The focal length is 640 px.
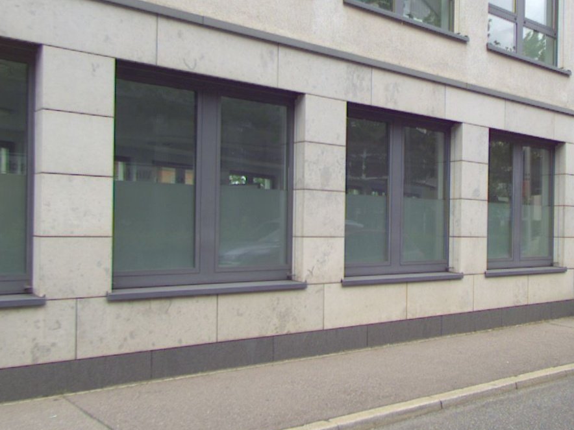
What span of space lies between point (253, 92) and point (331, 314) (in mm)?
2477

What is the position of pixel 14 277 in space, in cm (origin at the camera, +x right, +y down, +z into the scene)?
(-221, 50, 545)

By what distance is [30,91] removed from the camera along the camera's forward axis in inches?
216

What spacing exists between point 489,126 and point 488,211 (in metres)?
1.15

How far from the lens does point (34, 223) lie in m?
5.50

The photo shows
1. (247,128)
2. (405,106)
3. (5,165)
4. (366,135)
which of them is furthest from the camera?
(366,135)

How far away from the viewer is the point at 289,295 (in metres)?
6.85

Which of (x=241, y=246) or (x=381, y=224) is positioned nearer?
(x=241, y=246)

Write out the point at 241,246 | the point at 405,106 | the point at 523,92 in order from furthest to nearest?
the point at 523,92, the point at 405,106, the point at 241,246

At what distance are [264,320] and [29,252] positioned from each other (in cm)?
233

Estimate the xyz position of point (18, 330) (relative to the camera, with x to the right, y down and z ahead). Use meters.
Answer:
(-2.10, 0.88, 5.25)

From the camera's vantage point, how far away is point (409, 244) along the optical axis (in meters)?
8.26

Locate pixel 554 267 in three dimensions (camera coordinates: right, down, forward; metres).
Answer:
(4.24, 0.80, 9.89)

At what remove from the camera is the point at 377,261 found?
310 inches

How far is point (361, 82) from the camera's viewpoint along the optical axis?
24.5 feet

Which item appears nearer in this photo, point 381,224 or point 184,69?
point 184,69

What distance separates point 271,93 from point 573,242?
6.16 metres

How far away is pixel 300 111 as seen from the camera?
707 cm

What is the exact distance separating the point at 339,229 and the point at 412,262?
1.51 metres

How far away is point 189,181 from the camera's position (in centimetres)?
637

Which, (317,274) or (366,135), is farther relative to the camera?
(366,135)

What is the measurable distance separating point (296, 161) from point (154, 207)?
1.70 metres

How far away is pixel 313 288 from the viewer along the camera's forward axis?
23.1ft
